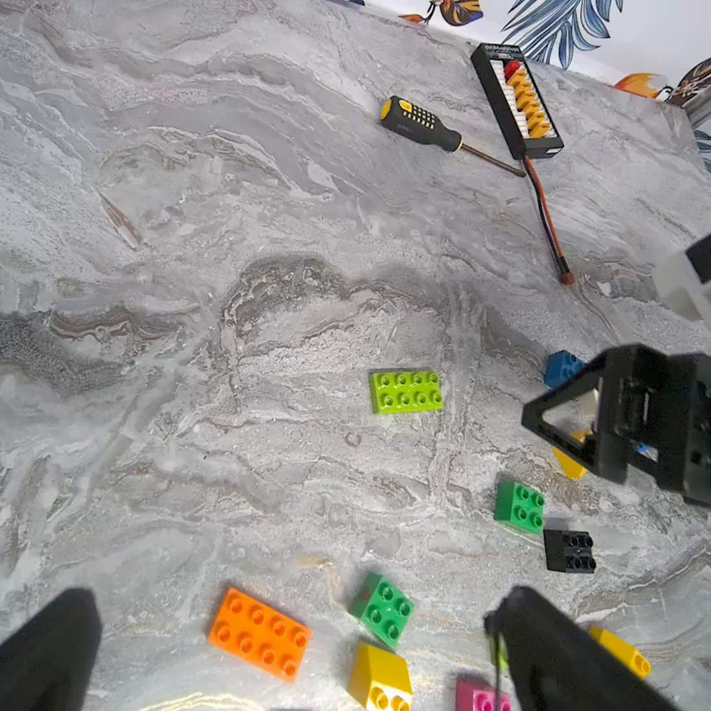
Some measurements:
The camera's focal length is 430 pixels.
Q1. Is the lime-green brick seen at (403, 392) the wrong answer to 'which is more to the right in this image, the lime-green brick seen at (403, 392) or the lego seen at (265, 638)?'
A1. No.

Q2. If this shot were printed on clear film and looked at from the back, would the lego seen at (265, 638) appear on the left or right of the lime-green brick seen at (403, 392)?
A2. Right.

